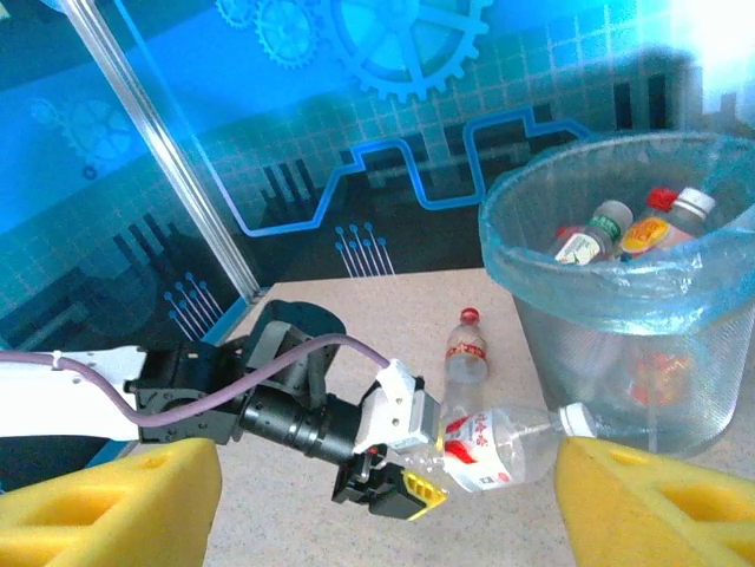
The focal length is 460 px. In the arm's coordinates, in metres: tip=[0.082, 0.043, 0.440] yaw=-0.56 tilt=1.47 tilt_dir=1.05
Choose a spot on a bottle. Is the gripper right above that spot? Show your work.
Bottle: pixel (499, 448)
Spot straight below the gripper: below the image
Gap right in the image ≈ 0.010 m
Gap up in the image ≈ 0.196 m
Image right, in the arm's axes = (cos(yaw), sin(yaw)) = (cos(-0.56), sin(-0.56)) = (0.847, -0.531)
Image up, in the arm's axes = (-sin(yaw), cos(yaw)) = (0.531, 0.847)
Move = gap right × image right + gap up × image up = 0.010 × (0.847, -0.531) + 0.196 × (0.531, 0.847) = (0.113, 0.161) m
Goal = tip + move = (0.082, 0.043) + (0.113, 0.161) = (0.195, 0.204) m
Distance to move = √(0.113² + 0.161²) = 0.197 m
Lined up (within 0.02 m)? 0.197 ≥ 0.02, so no
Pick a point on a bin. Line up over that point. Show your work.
Bin: pixel (641, 339)
Spot straight below the gripper: below the image
Gap right in the image ≈ 0.154 m
Gap up in the image ≈ 0.256 m
Image right, in the arm's axes = (cos(yaw), sin(yaw)) = (cos(-0.56), sin(-0.56)) = (0.847, -0.531)
Image up, in the arm's axes = (-sin(yaw), cos(yaw)) = (0.531, 0.847)
Move = gap right × image right + gap up × image up = 0.154 × (0.847, -0.531) + 0.256 × (0.531, 0.847) = (0.266, 0.135) m
Goal = tip + move = (0.082, 0.043) + (0.266, 0.135) = (0.348, 0.178) m
Distance to move = √(0.266² + 0.135²) = 0.298 m
Lined up before the move (within 0.02 m)? 0.298 ≥ 0.02, so no
